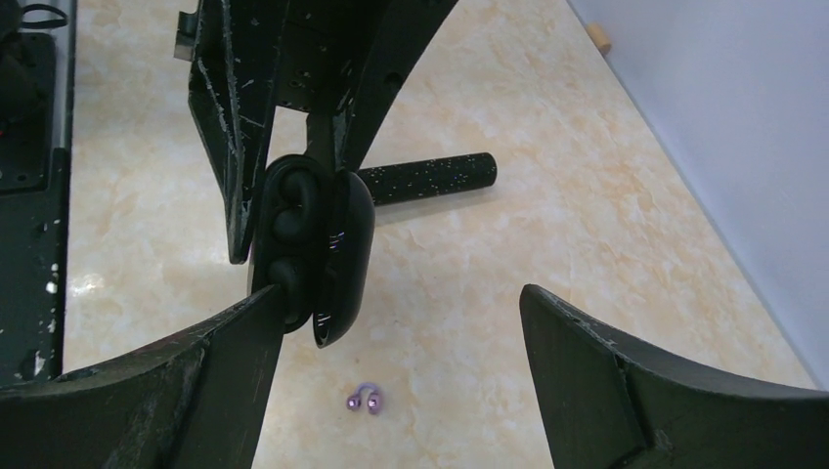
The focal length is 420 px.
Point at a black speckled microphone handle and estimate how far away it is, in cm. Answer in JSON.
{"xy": [421, 180], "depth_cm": 43.8}
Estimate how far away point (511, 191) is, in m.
0.498
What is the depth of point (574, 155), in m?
0.547
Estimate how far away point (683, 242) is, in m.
0.520
